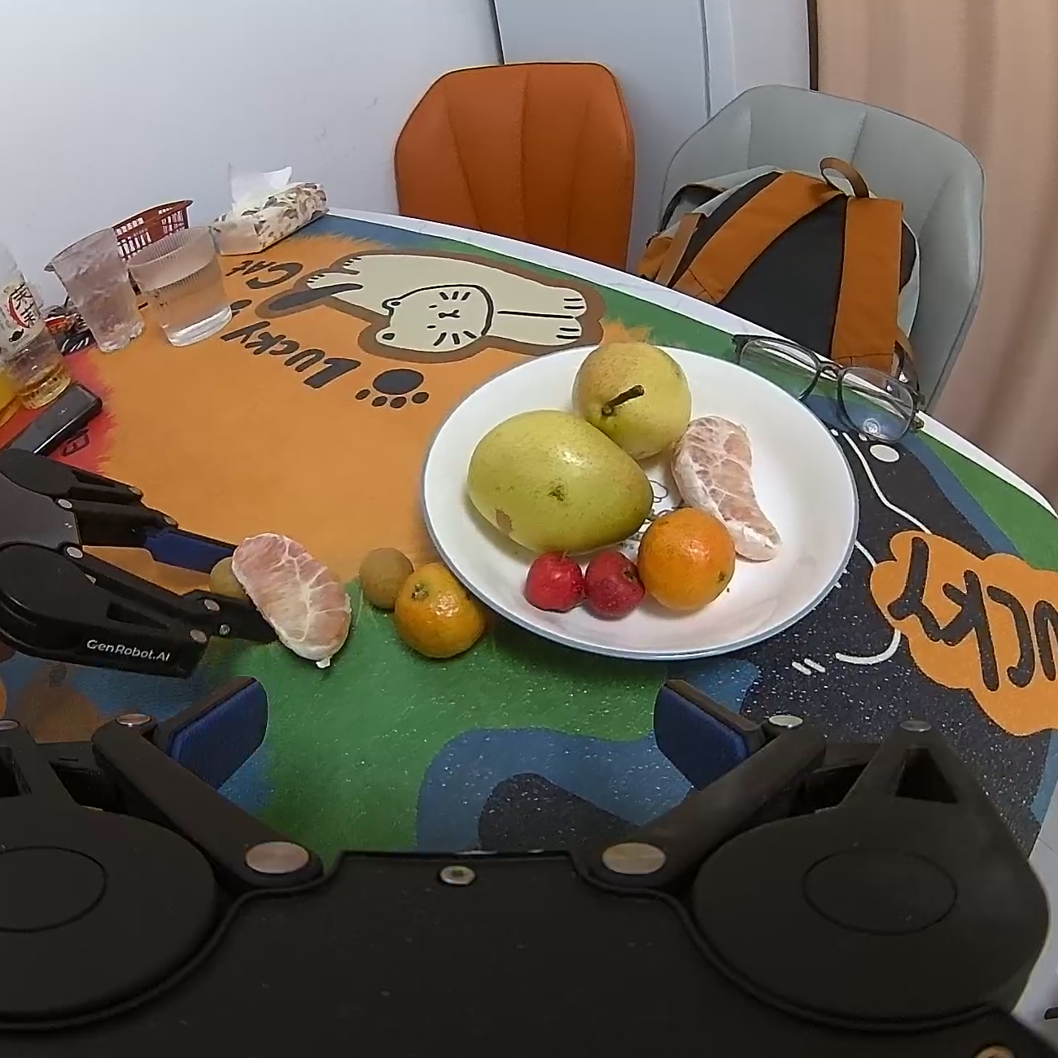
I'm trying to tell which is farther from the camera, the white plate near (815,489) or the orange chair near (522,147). orange chair
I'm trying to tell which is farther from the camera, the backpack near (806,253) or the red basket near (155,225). red basket
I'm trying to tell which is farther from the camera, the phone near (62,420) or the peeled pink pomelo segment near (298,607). phone
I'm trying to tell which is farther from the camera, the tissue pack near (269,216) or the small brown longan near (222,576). tissue pack
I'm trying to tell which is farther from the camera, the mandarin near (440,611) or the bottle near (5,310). bottle
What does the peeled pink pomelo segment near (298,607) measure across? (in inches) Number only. 1.4
